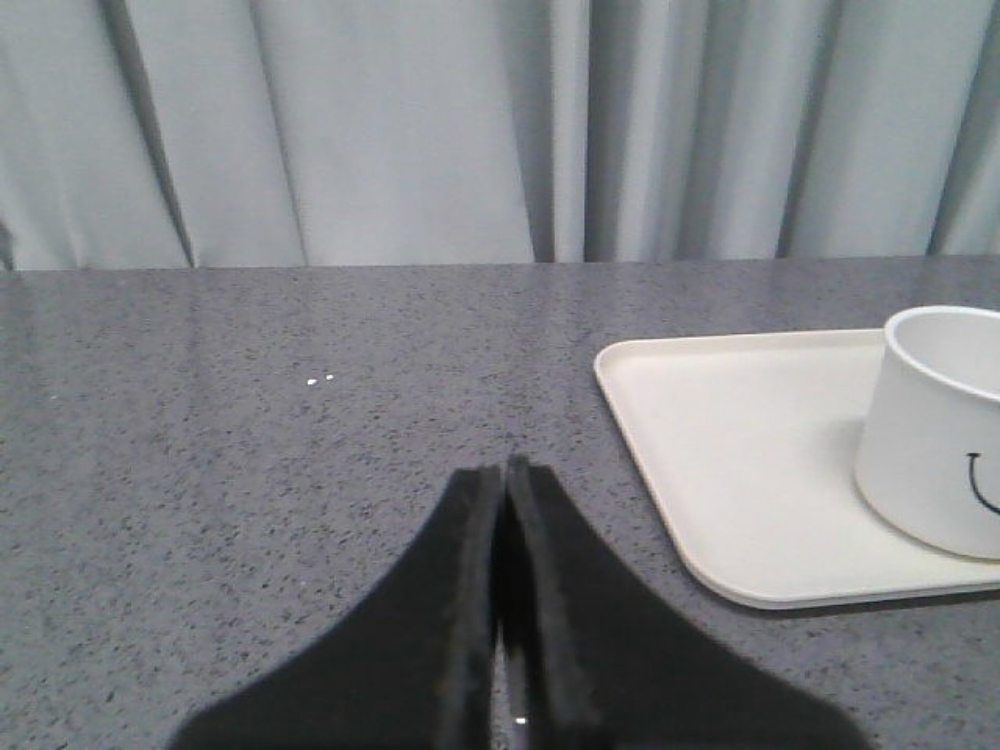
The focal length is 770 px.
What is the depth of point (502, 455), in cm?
40.6
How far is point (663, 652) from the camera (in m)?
0.064
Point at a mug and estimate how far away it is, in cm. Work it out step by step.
Location: (928, 452)
Endpoints: (927, 307), (927, 541)
Apparent span = 541 - 307 = 234 px
True span ≈ 10.9 cm
Depth = focal length · true span / apparent span = 770 · 10.9 / 234 = 35.9 cm
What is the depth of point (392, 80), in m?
0.539
